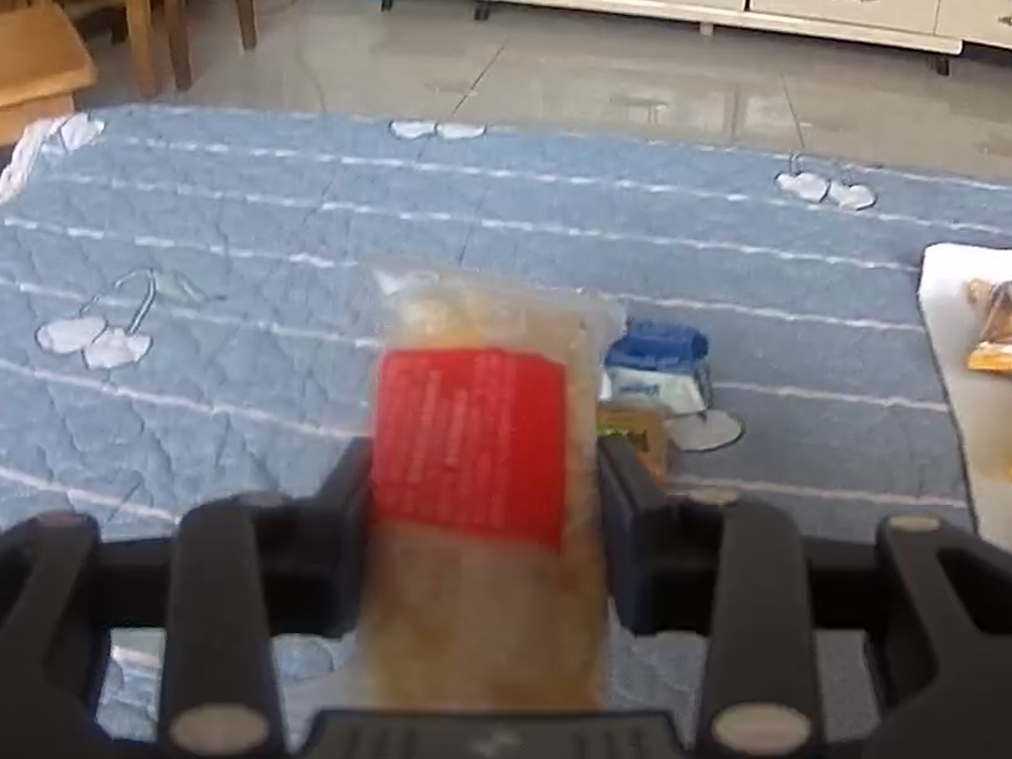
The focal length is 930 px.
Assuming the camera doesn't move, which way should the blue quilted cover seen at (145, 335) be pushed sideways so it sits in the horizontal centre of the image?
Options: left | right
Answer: right
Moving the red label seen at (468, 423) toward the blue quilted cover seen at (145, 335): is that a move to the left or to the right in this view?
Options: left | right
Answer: left
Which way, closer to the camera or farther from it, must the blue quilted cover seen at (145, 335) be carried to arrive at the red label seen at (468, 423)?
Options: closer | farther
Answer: closer
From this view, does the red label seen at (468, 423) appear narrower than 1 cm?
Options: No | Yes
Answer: No
